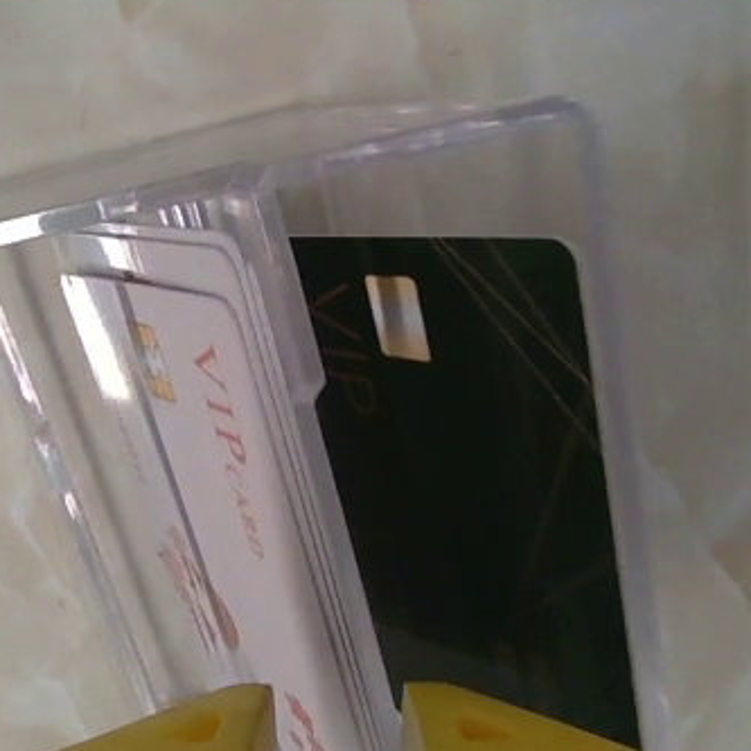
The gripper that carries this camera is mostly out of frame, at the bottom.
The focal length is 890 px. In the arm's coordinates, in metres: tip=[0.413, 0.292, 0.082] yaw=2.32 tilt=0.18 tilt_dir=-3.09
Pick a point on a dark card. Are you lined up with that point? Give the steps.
Dark card: at (458, 404)
Where the gripper would land: (323, 627)
Error right in the image ≈ 0.017 m
Error up in the image ≈ 0.028 m
Image right, in the arm's axes = (cos(yaw), sin(yaw)) = (cos(2.32), sin(2.32)) = (-0.681, 0.732)
Image up, in the arm's axes = (-sin(yaw), cos(yaw)) = (-0.732, -0.681)
Move = error right × image right + error up × image up = 0.017 × (-0.681, 0.732) + 0.028 × (-0.732, -0.681) = (-0.032, -0.007) m
Goal = tip + move = (0.413, 0.292) + (-0.032, -0.007) = (0.381, 0.285) m
Length of the move = √((-0.032)² + (-0.007)²) = 0.033 m
Lined up (within 0.02 m)? 0.033 ≥ 0.02, so no
